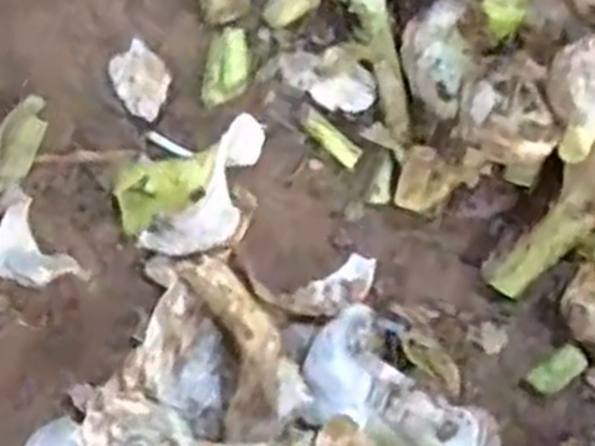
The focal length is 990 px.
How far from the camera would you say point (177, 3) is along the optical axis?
1.738 ft

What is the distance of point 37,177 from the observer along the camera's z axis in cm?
50.9

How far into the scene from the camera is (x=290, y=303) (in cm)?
48.3

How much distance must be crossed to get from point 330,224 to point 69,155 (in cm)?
13.7

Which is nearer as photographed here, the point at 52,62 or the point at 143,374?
the point at 143,374

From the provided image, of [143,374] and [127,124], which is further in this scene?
[127,124]

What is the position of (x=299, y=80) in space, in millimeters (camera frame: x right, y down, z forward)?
(1, -74, 510)

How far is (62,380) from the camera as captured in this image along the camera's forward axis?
0.498 meters

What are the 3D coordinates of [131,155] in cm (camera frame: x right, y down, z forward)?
(-8.4, -3.4, 50.4)

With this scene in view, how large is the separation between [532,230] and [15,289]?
10.28 inches

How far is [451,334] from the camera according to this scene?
1.635 ft

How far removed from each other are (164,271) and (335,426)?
0.118 m

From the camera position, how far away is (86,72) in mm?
518

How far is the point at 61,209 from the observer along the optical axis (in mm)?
508

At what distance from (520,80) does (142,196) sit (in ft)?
0.619

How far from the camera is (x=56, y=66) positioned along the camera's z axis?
20.29 inches

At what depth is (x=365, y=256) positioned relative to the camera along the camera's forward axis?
0.505m

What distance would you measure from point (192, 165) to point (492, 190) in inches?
6.04

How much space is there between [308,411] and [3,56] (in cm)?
23.9

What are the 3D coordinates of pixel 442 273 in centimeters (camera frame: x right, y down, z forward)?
(7.4, 2.6, 50.9)
